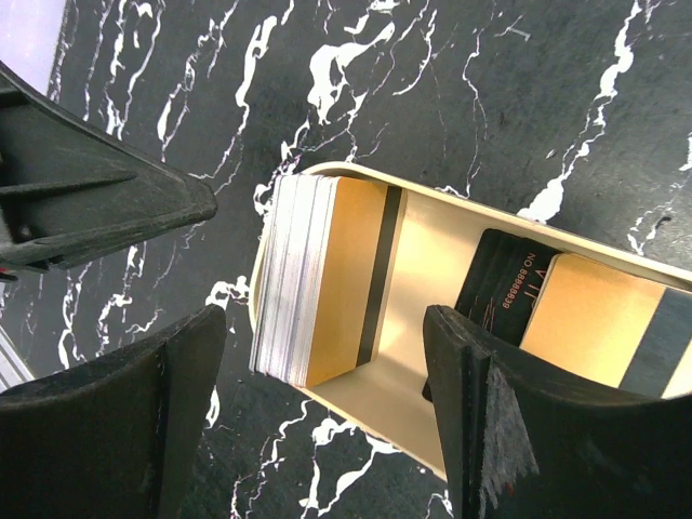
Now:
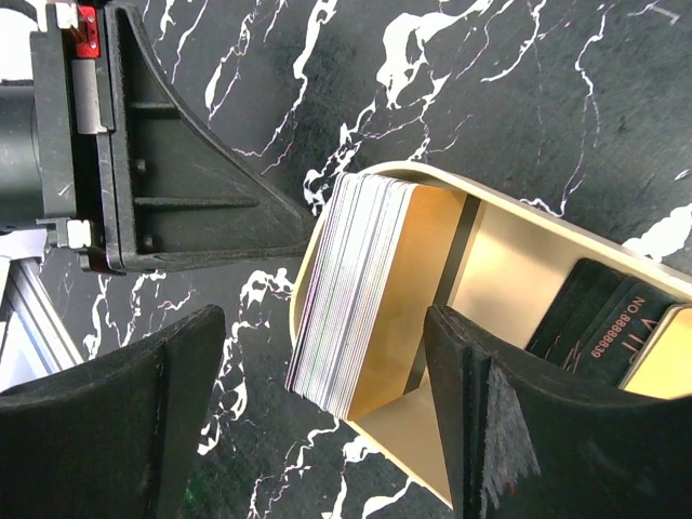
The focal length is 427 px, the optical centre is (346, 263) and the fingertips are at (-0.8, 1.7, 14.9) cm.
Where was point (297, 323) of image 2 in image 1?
[257, 314]
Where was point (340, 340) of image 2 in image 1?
[293, 316]
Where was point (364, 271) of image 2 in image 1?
[307, 254]
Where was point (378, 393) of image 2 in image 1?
[333, 363]
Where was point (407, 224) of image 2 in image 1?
[336, 210]
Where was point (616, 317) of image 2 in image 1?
[517, 272]
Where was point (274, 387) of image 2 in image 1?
[243, 388]
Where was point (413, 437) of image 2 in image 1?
[374, 405]
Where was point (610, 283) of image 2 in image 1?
[509, 246]
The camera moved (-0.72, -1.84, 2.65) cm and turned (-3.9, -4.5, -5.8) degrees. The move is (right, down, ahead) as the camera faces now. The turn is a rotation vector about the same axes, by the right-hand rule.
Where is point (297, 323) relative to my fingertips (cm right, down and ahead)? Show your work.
In image 1: (257, 314)
Lens distortion: small
Without the rotation = (257, 314) rotated by (3.9, 4.5, 5.8) degrees = (289, 277)
Disparity in y = 277 - 323 = -46 px
Pixels from centre = 277 - 263 = 14 px
Depth = (focal length * move down - pixels from centre * move ahead) / disparity = (427 * (-1.84) - 14 * 2.65) / (-46) = (-785.68 - 37.1) / (-46) = -822.78 / (-46) = 17.9 cm
Right of the camera = (x - centre x) * depth / focal length = (297 - 346) * 17.9 / 427 = -2.1 cm
Down from the camera = (y - centre y) * depth / focal length = (323 - 263) * 17.9 / 427 = 2.5 cm
From the fingertips = (right, down, depth) - fingertips = (-2.1, 2.5, 17.9) - (-0.8, 1.7, 14.9) = (-1.3, 0.8, 3.0) cm
Between the fingers? no
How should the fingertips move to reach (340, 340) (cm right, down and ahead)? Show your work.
In image 1: (293, 316)
Lens distortion: small
Without the rotation = (293, 316) rotated by (3.9, 4.5, 5.8) degrees = (323, 283)
Disparity in y = 283 - 340 = -57 px
Pixels from centre = 283 - 263 = 20 px
Depth = (focal length * move down - pixels from centre * move ahead) / disparity = (427 * (-1.84) - 20 * 2.65) / (-57) = (-785.68 - 53) / (-57) = -838.68 / (-57) = 14.7 cm
Right of the camera = (x - centre x) * depth / focal length = (340 - 346) * 14.7 / 427 = -0.2 cm
Down from the camera = (y - centre y) * depth / focal length = (340 - 263) * 14.7 / 427 = 2.7 cm
From the fingertips = (right, down, depth) - fingertips = (-0.2, 2.7, 14.7) - (-0.8, 1.7, 14.9) = (0.6, 1.0, -0.2) cm
Between the fingers? yes
